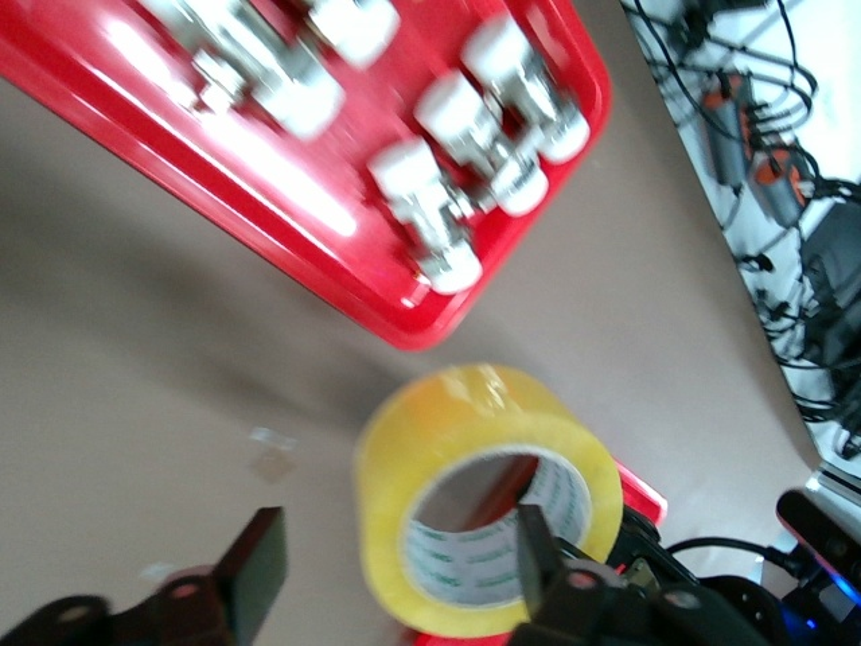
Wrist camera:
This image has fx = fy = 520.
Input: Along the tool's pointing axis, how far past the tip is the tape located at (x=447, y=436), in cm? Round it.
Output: 10
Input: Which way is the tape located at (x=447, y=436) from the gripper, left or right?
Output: right
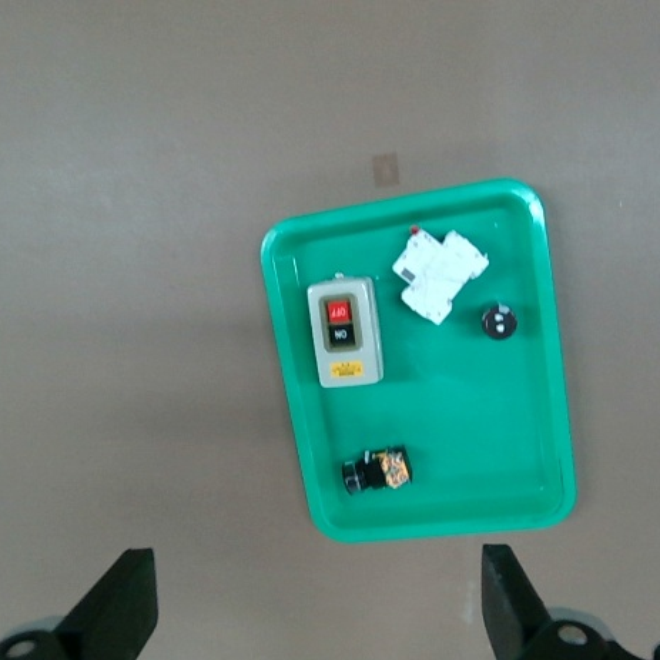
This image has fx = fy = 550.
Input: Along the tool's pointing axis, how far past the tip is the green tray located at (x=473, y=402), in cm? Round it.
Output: 37
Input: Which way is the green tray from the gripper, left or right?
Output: right
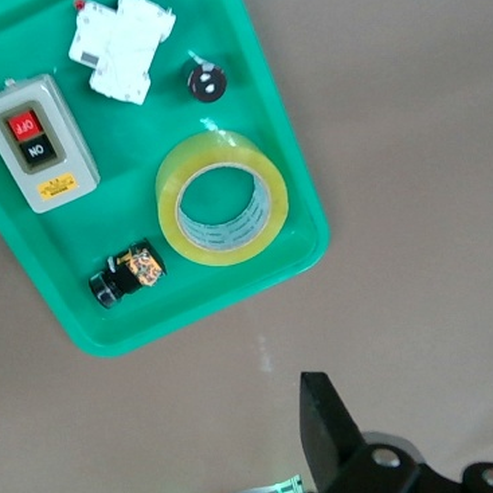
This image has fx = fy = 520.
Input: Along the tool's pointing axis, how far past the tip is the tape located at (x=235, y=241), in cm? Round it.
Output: 29
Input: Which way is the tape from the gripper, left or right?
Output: right
